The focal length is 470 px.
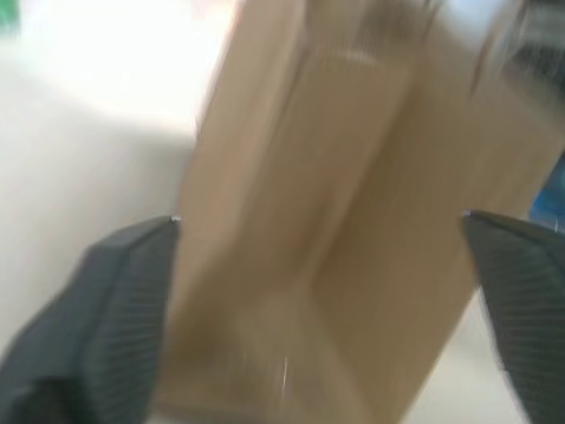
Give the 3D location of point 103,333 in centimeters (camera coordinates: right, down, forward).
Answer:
(-2.4, 1.6, 6.1)

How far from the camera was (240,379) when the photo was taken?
0.588ft

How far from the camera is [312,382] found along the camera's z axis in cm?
18.8

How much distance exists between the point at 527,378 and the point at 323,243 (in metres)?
0.137

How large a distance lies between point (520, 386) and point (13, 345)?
0.077 meters

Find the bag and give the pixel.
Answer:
[376, 217]

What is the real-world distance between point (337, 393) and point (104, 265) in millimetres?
142

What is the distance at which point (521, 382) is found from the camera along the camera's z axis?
0.075 meters

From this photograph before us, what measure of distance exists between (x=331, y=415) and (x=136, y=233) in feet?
0.426

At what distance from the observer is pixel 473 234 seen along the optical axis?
0.324 feet

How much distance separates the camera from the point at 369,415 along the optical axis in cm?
18.0

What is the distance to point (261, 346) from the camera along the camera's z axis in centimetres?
19.5

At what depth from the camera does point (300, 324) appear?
0.690 ft

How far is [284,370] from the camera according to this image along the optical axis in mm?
189

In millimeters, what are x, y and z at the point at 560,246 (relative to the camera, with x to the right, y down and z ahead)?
(45, 6, 75)
